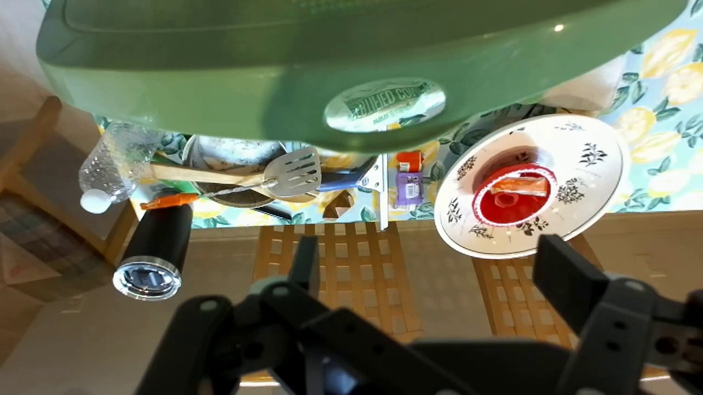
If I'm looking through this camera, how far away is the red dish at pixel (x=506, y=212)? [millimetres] about 749 mm
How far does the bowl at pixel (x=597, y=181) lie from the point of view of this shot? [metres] about 0.724 m
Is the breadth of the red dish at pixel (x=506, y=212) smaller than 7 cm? no
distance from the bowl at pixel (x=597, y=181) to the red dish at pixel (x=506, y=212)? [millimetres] about 164 mm
